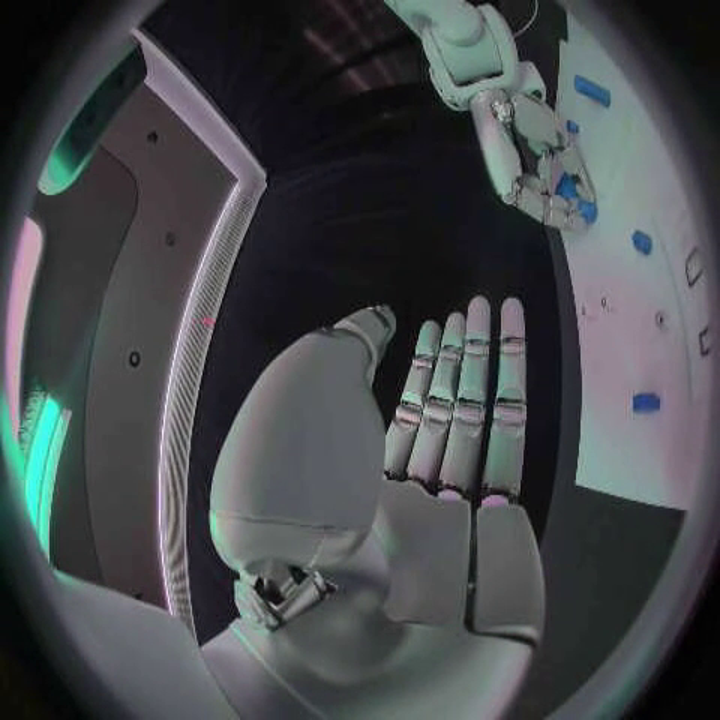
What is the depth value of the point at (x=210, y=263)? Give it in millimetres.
943
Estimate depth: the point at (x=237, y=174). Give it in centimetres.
100.3
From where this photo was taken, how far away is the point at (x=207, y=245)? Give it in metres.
0.952
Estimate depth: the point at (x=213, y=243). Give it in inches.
37.6
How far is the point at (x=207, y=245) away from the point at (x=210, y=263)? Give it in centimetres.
12.2
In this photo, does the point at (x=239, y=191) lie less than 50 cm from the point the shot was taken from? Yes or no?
no
